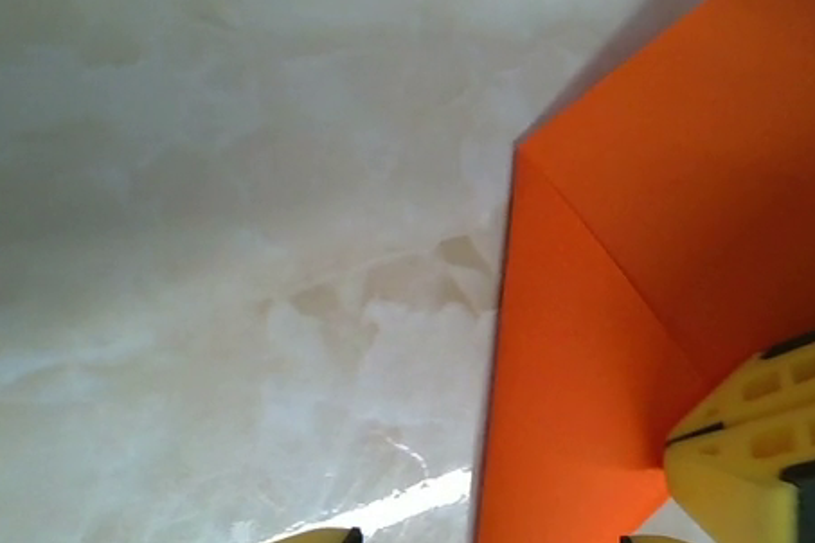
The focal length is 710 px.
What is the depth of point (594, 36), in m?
0.182
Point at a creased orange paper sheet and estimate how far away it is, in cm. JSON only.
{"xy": [736, 193], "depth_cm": 18.9}
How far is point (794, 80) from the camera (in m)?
0.193
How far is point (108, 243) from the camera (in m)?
0.132
